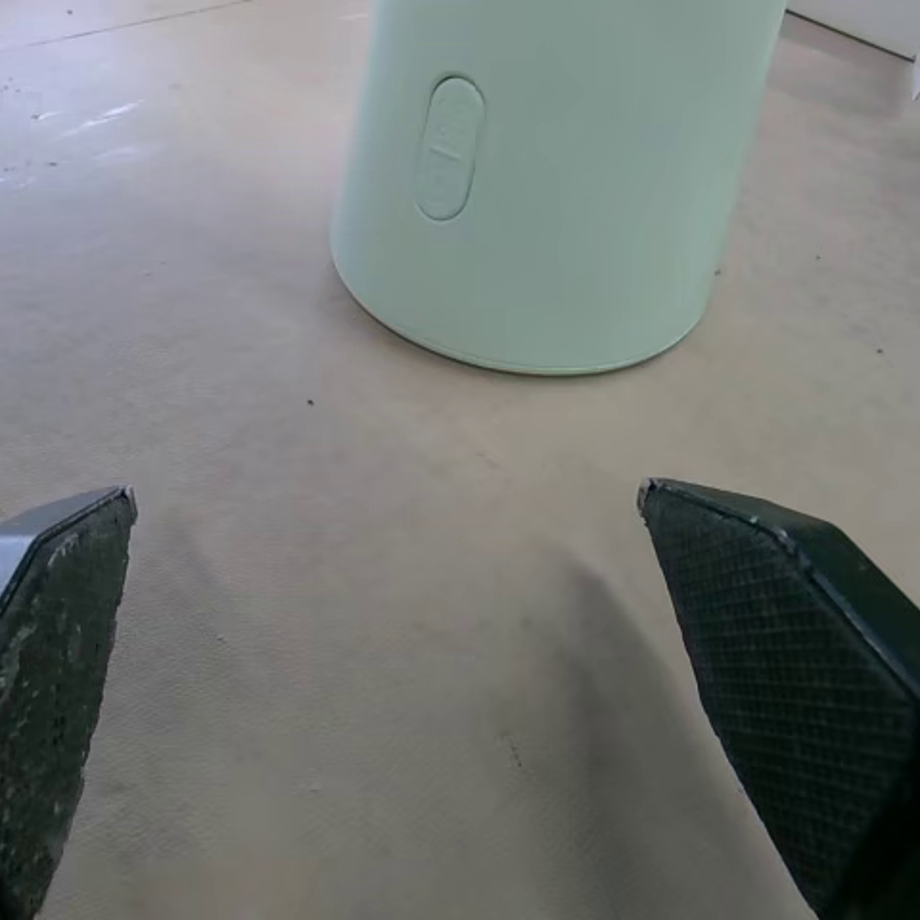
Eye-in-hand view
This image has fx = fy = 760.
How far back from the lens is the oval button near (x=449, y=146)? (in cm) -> 12.4cm
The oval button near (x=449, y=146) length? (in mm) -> 23mm
